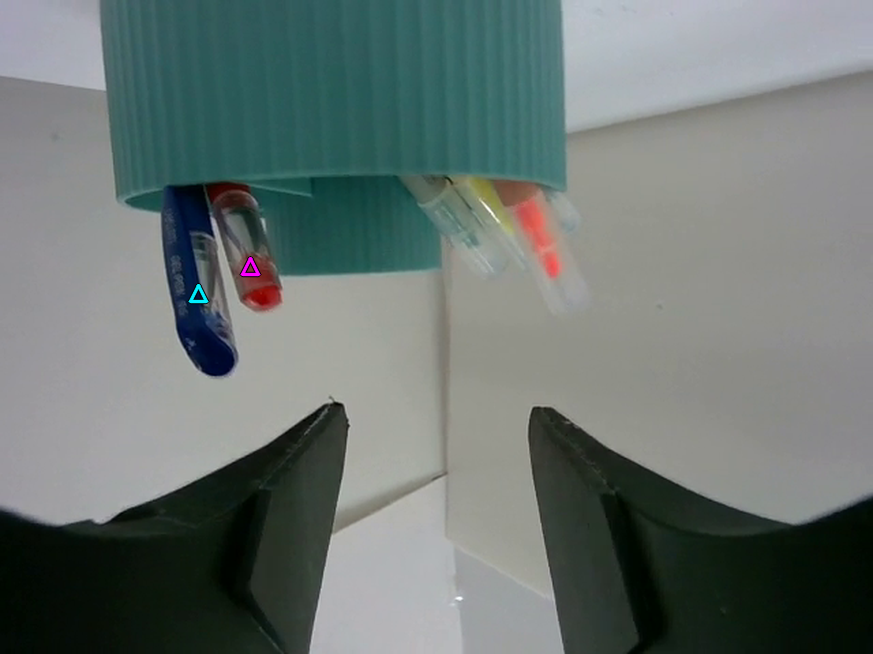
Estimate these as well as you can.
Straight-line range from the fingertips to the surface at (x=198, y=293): 0.067 metres.
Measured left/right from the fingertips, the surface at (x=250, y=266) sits 0.039 metres to the left.
